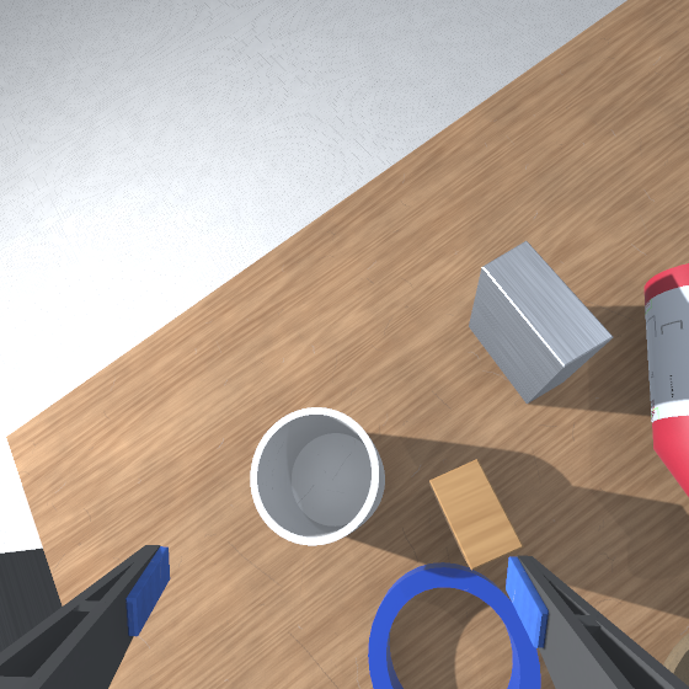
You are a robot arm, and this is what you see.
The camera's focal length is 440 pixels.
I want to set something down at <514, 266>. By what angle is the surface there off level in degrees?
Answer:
0
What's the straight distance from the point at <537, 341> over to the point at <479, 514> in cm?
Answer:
10
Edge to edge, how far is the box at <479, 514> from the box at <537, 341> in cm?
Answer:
6
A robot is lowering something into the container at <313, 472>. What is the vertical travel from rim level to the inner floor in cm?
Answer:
6
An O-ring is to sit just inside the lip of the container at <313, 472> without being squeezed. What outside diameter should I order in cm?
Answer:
7
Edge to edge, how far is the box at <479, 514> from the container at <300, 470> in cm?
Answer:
3
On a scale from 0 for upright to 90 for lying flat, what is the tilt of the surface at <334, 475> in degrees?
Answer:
90
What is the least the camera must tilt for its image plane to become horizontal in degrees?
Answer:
22
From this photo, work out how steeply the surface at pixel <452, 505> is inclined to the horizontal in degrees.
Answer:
0
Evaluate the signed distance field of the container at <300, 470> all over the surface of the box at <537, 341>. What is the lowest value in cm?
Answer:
11
